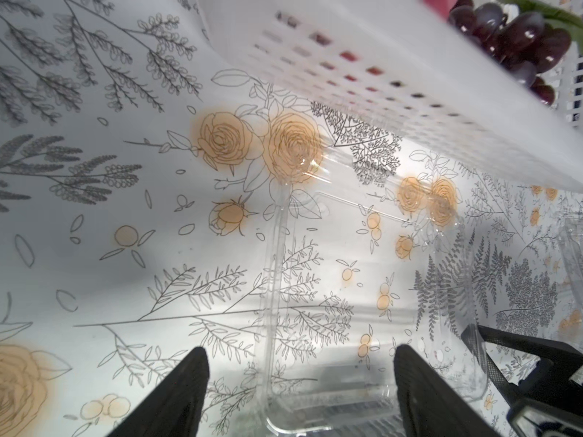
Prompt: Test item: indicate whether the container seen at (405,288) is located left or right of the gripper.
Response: Right

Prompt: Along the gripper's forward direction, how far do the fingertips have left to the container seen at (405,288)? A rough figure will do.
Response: 9 centimeters

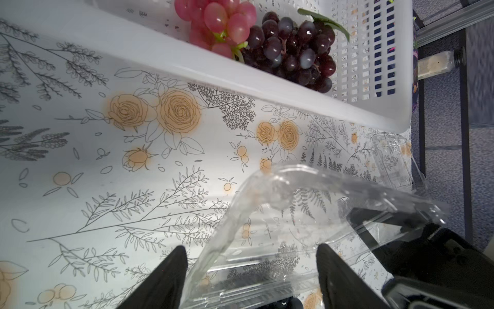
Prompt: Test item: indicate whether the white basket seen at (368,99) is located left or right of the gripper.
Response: Right

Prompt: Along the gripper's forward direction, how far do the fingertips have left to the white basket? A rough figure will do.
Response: 18 centimeters

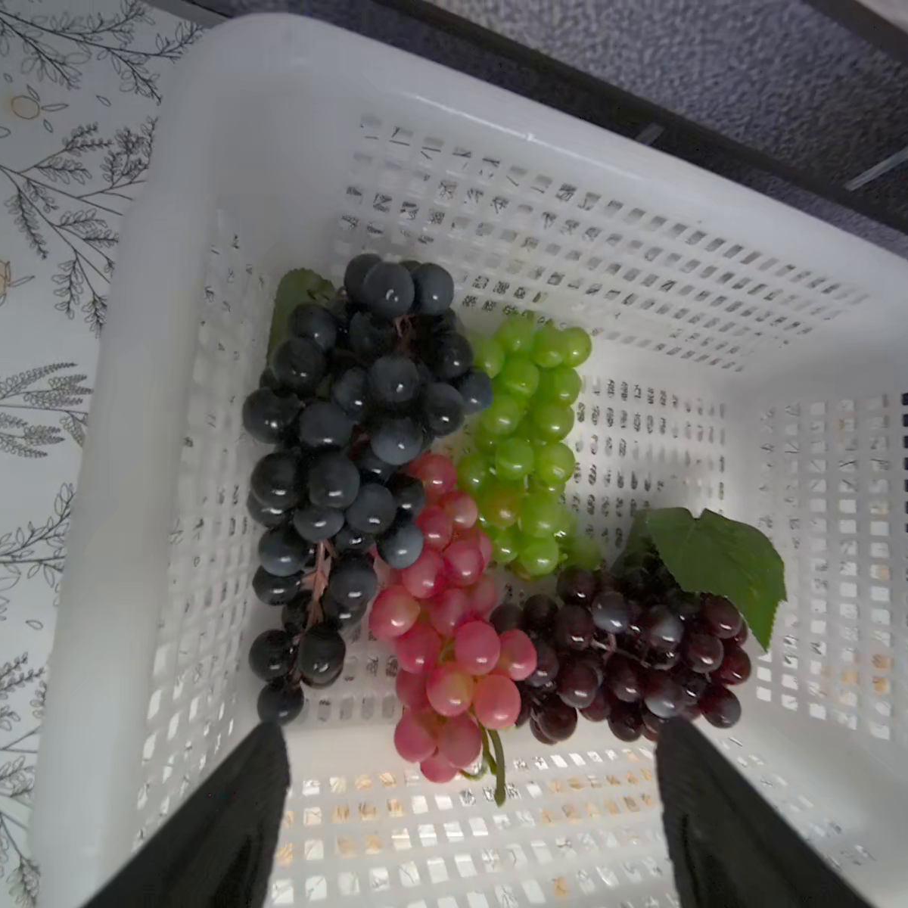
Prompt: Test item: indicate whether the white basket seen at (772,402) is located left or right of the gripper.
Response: Right

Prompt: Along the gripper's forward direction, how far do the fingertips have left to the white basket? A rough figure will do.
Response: 23 centimeters

